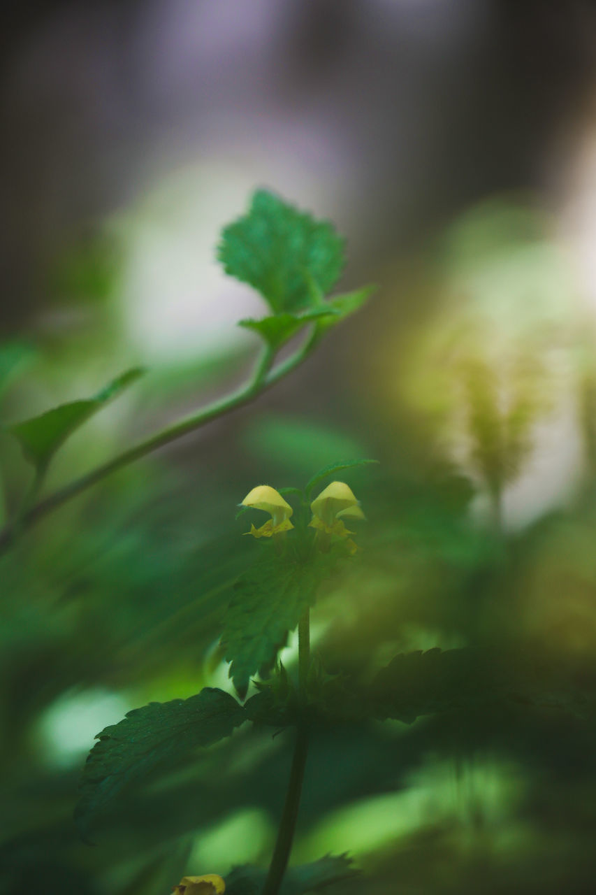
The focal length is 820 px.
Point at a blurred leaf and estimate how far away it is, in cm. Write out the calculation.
Location: (152, 743)
Edge pixels: (80, 788), (231, 696)
Apparent span = √((231 - 80)² + (788 - 696)²) = 177 px
True span ≈ 4.9 cm
Distance from the camera = focal length · true span / apparent span = 820 · 4.9 / 177 = 22.7 cm
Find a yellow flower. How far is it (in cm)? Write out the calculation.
Location: (335, 514)
Edge pixels: (328, 549), (339, 482)
Apparent span = √((339 - 328)² + (549 - 482)²) = 68 px
True span ≈ 2.1 cm
Distance from the camera = focal length · true span / apparent span = 820 · 2.1 / 68 = 25.3 cm
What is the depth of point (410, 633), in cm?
33.4
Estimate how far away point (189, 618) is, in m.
0.374
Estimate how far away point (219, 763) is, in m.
0.321
